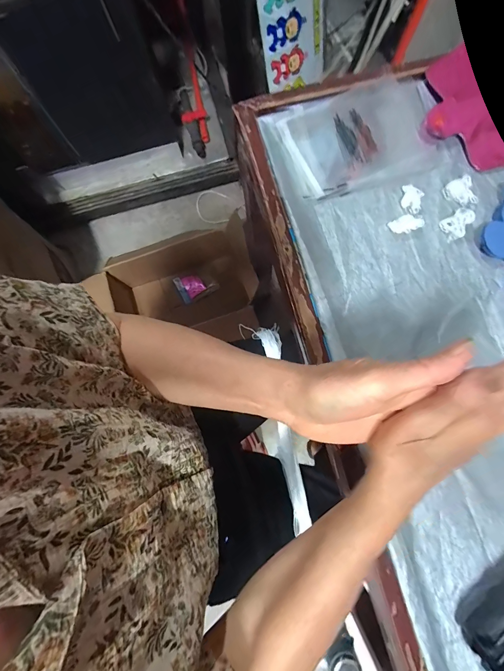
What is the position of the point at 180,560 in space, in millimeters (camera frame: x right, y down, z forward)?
(-65, 204, 270)

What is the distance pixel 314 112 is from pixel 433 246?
0.248m

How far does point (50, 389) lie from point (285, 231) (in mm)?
299

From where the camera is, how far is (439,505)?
326mm

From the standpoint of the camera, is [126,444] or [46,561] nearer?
[46,561]

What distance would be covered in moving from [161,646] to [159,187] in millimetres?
1240

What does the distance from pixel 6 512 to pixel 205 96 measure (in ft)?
4.884

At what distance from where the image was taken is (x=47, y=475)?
0.190 metres

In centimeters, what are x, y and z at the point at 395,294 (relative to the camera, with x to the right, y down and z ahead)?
(17.8, -5.1, 37.1)

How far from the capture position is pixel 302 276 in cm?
36.6

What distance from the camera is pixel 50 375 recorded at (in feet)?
0.708

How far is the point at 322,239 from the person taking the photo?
38.3 centimetres

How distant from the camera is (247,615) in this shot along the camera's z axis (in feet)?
0.911

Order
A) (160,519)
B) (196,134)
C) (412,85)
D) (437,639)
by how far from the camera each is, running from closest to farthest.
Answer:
(160,519) < (437,639) < (412,85) < (196,134)

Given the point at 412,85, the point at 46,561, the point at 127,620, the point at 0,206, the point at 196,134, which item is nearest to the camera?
the point at 46,561

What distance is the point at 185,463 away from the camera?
0.317 m

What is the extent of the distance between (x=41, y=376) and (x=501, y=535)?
0.467m

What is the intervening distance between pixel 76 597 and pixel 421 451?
23.2cm

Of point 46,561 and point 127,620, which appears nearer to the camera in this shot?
point 46,561

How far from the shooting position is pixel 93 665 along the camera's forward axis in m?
0.174

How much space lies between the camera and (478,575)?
311 millimetres

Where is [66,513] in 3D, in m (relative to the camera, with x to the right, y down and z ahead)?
(-0.119, 0.114, 0.192)

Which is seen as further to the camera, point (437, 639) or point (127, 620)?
point (437, 639)
